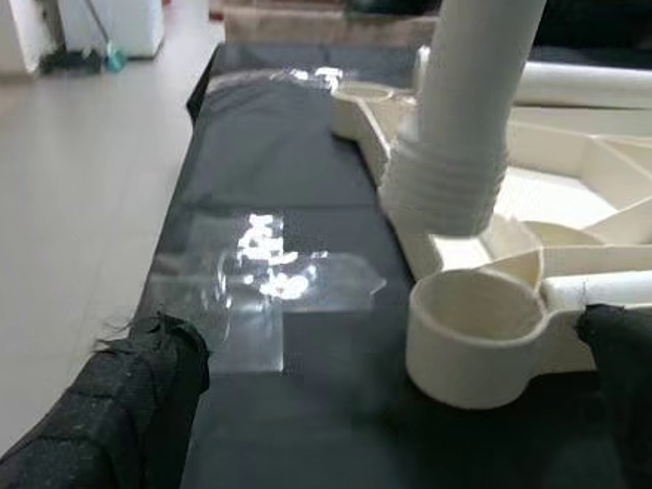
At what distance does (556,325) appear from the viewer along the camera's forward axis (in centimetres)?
24.3

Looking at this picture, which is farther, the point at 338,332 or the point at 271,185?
the point at 271,185

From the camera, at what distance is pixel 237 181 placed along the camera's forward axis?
0.46 m

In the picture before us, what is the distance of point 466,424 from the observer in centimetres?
23.7

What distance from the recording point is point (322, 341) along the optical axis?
0.936ft

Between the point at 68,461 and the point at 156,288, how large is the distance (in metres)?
0.27

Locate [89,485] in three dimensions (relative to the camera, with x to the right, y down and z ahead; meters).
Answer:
(-0.025, 0.025, 0.063)

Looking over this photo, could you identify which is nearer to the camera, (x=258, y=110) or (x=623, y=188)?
(x=623, y=188)

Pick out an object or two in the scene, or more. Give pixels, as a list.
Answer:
- socket [477,335]

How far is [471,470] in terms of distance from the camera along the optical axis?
21.6 cm

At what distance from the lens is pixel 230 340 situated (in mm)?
284

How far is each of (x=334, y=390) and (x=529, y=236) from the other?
12.5 centimetres

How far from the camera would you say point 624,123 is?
50.9 cm

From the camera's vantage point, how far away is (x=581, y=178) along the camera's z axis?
0.45 meters

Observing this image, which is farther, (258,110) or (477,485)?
(258,110)

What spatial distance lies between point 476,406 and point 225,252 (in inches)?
7.05

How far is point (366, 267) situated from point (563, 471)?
16.5 cm

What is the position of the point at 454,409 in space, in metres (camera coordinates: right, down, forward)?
(0.053, 0.069, 0.245)
